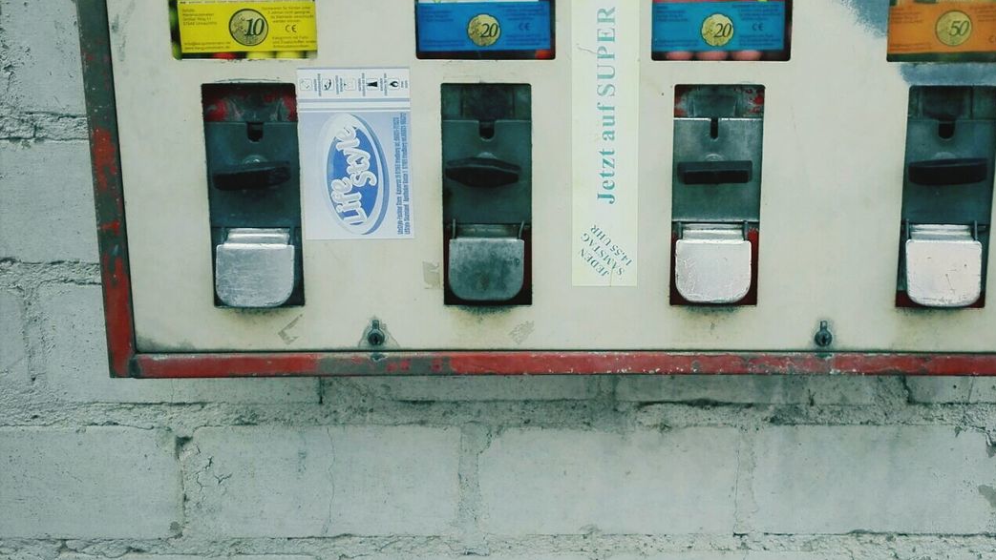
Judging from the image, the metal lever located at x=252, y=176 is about 5.3 cm long.
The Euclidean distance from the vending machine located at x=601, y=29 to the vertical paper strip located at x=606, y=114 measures 5.9 cm.
